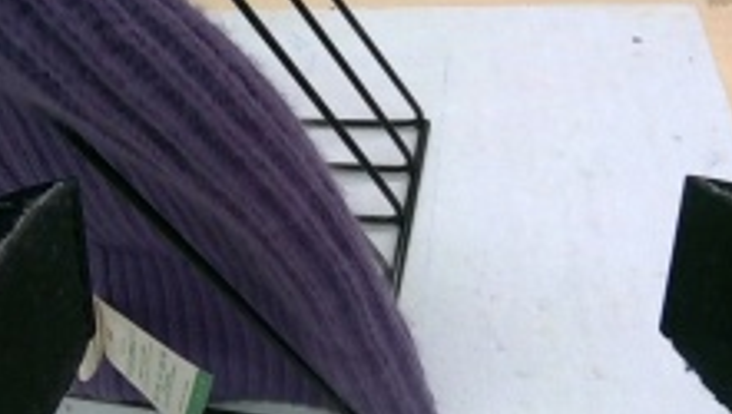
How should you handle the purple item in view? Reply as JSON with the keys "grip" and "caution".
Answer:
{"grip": "pinch a thick fold of the fabric gently", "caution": "avoid snagging it on the black wires or pulling on the tag"}
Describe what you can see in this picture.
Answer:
A purple ribbed knit item with a tag lies over a black wire rack on a white surface, with dark gripper fingers at the left and right edges.
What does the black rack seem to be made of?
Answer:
Metal wire, probably coated or painted
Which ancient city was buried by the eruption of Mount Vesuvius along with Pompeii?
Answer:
Herculaneum was also buried by the eruption in 79 AD.
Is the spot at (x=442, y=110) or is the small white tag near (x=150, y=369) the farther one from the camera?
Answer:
the spot at (x=442, y=110)
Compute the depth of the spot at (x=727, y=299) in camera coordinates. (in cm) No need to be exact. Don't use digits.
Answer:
nine centimetres
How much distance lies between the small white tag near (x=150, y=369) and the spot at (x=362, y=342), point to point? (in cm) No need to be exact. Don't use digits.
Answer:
seven centimetres
